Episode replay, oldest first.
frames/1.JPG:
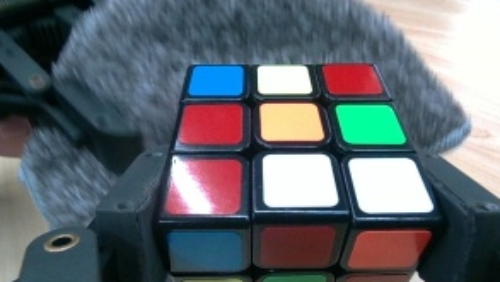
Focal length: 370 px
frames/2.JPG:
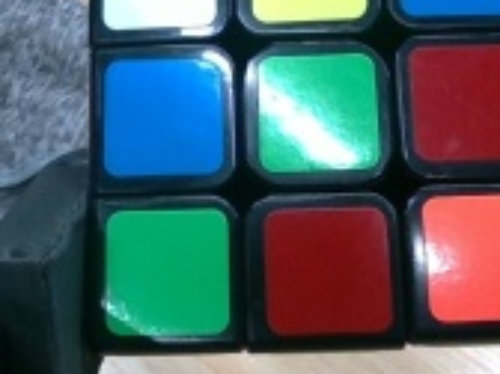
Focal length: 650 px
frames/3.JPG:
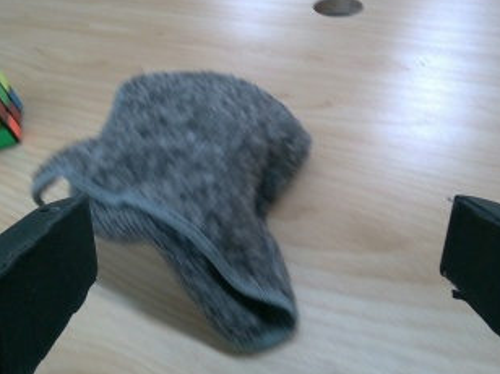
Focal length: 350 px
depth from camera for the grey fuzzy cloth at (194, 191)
Around 14.9cm
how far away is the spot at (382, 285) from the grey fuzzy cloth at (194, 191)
Around 9.8cm
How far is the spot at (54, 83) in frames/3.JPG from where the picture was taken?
Around 30.6cm
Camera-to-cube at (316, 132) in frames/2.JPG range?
Around 8.2cm
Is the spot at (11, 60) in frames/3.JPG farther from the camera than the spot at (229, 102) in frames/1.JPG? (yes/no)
Yes
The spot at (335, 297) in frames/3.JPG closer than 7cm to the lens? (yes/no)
No
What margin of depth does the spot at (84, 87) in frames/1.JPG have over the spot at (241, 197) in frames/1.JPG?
Around 5.8cm
